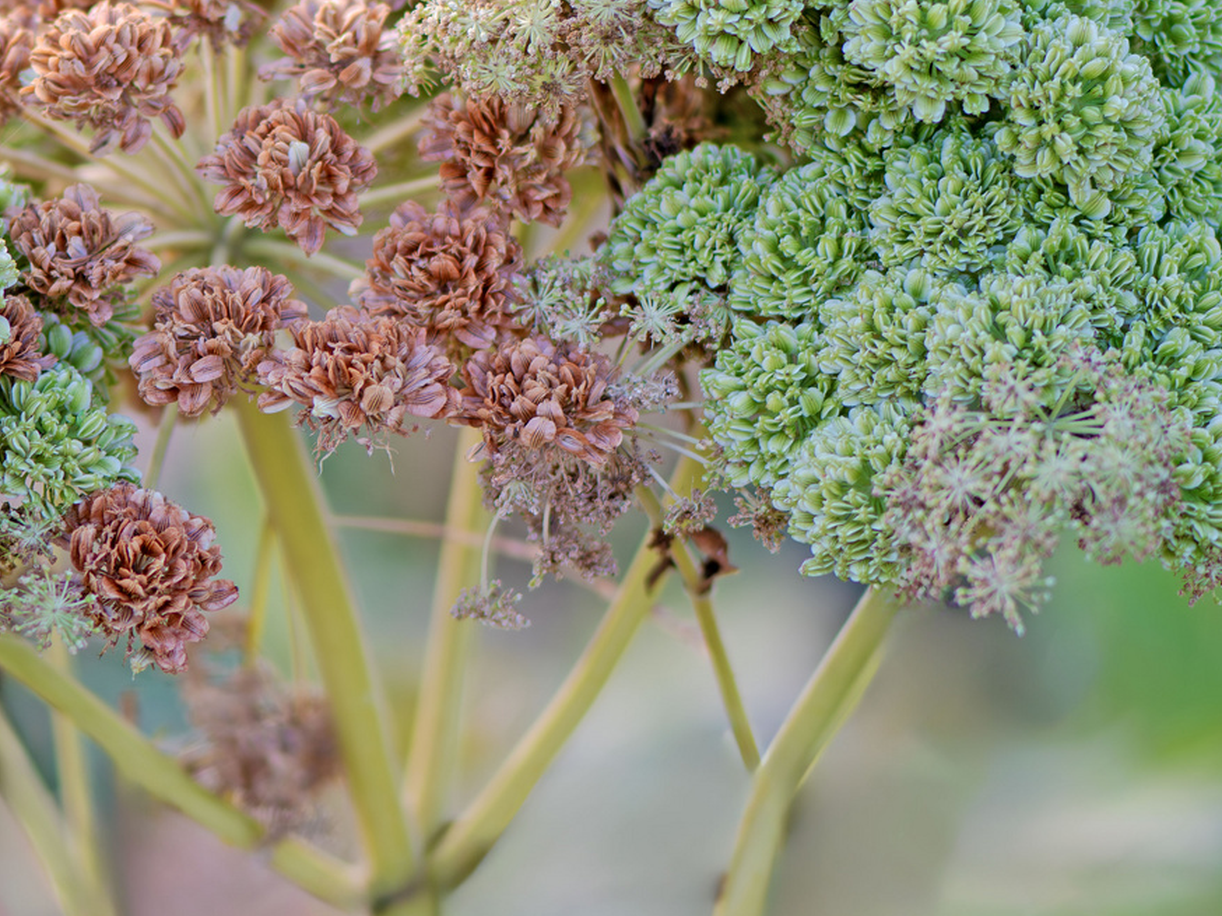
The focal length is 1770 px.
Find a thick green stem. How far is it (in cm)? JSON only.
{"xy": [443, 649], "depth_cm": 20.9}
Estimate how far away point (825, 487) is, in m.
0.141
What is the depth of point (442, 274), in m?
0.147
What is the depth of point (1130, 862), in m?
0.273
